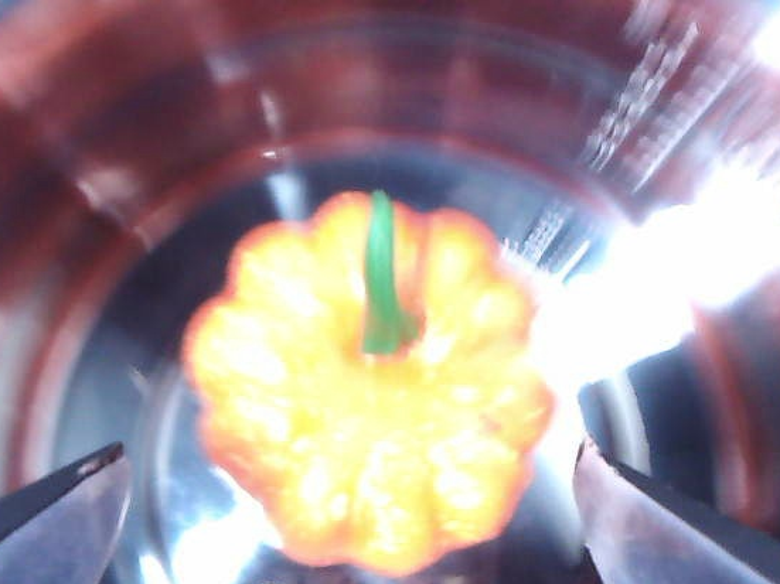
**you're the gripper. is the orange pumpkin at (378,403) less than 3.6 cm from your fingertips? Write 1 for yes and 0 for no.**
1

